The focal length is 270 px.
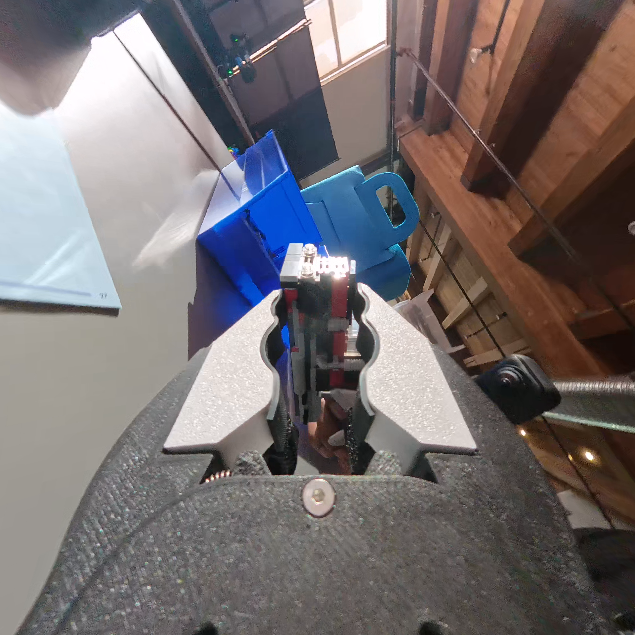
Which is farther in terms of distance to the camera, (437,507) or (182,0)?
(182,0)

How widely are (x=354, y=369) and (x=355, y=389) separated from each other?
0.013 m

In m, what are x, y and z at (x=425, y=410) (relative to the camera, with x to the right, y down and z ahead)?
(0.029, 0.025, 0.071)

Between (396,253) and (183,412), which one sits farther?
(396,253)

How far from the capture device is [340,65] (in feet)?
11.705

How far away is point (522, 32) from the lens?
222.8 cm

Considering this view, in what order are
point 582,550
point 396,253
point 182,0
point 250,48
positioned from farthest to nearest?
point 250,48, point 182,0, point 396,253, point 582,550

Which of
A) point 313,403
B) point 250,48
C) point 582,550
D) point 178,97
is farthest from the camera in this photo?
point 250,48

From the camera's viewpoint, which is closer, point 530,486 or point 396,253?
point 530,486

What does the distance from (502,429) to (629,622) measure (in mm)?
280

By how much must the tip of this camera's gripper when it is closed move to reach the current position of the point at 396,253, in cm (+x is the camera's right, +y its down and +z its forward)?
(17.7, -12.7, 44.6)

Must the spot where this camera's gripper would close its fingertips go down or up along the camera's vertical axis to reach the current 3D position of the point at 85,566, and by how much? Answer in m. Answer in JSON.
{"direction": "down", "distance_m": 0.058}

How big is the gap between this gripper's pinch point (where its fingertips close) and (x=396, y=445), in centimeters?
10.1

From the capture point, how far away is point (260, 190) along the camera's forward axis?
0.759 feet

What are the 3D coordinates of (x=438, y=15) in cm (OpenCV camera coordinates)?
(135.6, -340.3, 299.7)

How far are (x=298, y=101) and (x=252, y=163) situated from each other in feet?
14.022

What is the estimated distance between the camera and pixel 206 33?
1728 millimetres

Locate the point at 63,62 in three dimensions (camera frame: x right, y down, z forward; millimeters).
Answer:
(-164, -165, 172)

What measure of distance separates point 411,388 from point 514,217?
4706mm

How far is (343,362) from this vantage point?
150 millimetres

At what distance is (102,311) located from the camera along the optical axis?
12.4 centimetres

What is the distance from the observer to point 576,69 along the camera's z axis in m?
2.237

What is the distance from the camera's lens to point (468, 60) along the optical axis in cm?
327.3

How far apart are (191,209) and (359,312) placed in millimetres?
227

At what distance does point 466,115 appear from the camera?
3722 millimetres

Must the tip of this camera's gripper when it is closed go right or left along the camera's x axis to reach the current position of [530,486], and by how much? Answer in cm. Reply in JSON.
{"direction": "right", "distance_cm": 4.4}

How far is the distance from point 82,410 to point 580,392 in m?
3.523
